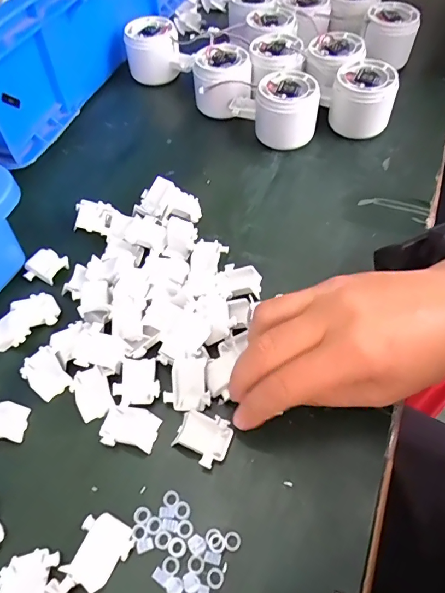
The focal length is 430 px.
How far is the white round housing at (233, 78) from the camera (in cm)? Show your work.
Edge pixels: (221, 43), (221, 120)
Real span ≈ 7.9 cm
Span in pixels = 120 − 43 = 77 px
Depth = focal length × real span / span in pixels = 430 × 7.9 / 77 = 44.1 cm
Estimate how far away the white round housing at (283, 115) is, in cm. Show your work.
Edge pixels: (284, 70), (284, 151)
Real span ≈ 7.8 cm
Span in pixels = 151 − 70 = 81 px
Depth = focal length × real span / span in pixels = 430 × 7.8 / 81 = 41.4 cm
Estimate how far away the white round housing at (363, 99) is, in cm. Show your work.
Edge pixels: (365, 58), (365, 139)
Real span ≈ 7.8 cm
Span in pixels = 139 − 58 = 81 px
Depth = focal length × real span / span in pixels = 430 × 7.8 / 81 = 41.4 cm
